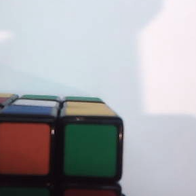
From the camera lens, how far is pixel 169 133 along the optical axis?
15.5 cm

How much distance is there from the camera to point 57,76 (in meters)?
0.14

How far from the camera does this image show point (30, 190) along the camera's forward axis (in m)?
0.09

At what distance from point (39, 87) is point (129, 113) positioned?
45 millimetres

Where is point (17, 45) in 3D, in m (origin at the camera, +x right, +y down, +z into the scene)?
(-0.038, -0.024, 0.140)

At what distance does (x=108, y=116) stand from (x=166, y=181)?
7.8cm

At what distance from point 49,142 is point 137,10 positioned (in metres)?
0.09

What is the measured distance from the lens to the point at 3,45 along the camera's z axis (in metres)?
0.14

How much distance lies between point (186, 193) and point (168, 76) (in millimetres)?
58

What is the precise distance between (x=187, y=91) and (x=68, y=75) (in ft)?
0.19

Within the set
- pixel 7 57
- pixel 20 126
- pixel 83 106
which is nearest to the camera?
pixel 20 126

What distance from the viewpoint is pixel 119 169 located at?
0.09 meters

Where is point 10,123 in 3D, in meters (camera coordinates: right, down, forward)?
(-0.025, 0.008, 0.087)

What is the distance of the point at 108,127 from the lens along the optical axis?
9.2cm

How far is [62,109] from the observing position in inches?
4.20

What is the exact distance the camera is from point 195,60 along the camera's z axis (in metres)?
0.15

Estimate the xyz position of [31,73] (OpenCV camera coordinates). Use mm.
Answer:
(-31, -11, 142)

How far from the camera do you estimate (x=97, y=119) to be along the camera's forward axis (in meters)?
0.09

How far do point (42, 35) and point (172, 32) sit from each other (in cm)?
6.1

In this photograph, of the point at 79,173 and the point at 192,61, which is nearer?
the point at 79,173

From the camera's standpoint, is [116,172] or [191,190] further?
[191,190]

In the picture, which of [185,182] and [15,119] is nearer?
[15,119]

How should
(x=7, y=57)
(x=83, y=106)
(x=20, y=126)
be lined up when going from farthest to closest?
1. (x=7, y=57)
2. (x=83, y=106)
3. (x=20, y=126)
